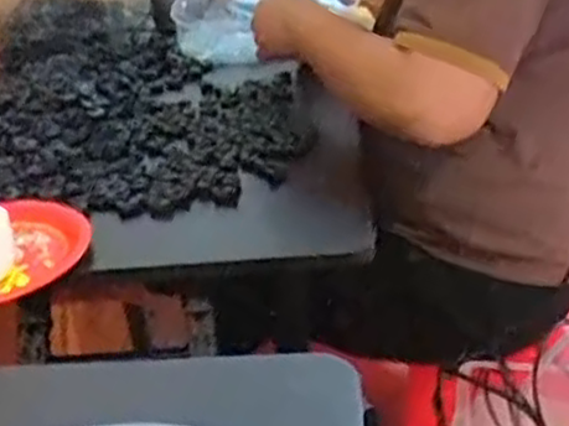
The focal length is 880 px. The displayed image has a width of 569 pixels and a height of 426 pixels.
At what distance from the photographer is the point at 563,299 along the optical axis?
97.5 centimetres

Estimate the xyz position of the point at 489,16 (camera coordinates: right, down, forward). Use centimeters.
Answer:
(25.6, -24.6, 110.2)

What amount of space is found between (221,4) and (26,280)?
783 millimetres

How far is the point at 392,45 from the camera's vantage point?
829 mm

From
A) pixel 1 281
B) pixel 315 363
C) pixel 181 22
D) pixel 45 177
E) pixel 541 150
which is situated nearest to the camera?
pixel 315 363

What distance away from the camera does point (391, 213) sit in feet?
3.150

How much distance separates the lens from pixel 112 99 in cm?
101.1

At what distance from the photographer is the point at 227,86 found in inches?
43.19

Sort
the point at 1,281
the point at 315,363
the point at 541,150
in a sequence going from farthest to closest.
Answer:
the point at 541,150, the point at 1,281, the point at 315,363

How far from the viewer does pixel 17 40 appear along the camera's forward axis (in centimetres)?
120.7

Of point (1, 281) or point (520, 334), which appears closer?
point (1, 281)

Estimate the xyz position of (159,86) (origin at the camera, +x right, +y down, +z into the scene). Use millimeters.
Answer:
(-157, -159, 1099)

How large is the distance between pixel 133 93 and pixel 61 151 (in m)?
0.196

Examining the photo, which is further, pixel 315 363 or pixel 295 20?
pixel 295 20

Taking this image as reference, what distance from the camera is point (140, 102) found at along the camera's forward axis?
3.431ft

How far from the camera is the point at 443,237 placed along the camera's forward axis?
0.931m

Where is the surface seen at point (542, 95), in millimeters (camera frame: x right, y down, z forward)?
(286, -130, 981)

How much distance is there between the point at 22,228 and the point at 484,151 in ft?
1.578

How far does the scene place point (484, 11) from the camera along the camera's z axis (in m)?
1.094

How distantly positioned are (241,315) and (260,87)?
0.280m

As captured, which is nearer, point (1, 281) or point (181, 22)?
point (1, 281)

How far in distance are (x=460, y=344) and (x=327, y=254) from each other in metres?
0.347

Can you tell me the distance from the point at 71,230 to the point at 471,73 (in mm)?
391
